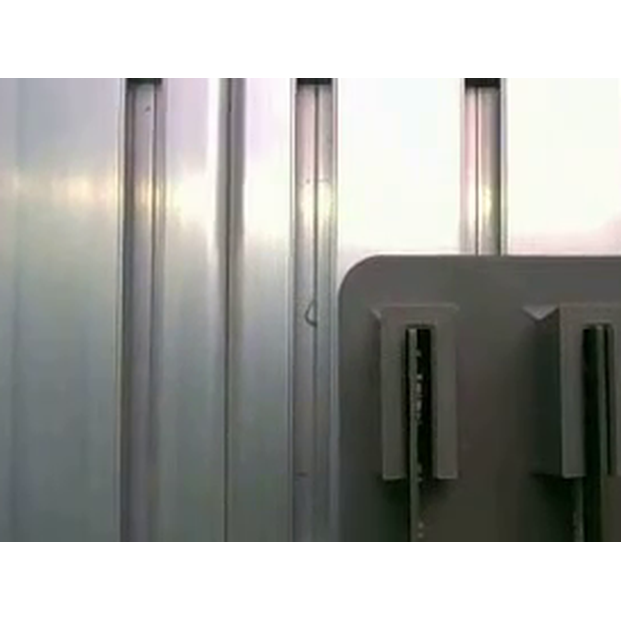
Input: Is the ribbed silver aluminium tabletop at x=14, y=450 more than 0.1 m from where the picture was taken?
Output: yep
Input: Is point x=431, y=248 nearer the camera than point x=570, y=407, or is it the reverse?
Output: point x=570, y=407
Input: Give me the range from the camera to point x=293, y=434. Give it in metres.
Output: Maybe 0.209 m.
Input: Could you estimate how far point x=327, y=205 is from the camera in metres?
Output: Roughly 0.219 m.
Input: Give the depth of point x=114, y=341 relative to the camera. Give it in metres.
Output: Around 0.213 m.
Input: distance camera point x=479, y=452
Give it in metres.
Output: It's roughly 0.196 m from the lens.
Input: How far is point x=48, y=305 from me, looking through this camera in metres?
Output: Approximately 0.215 m.
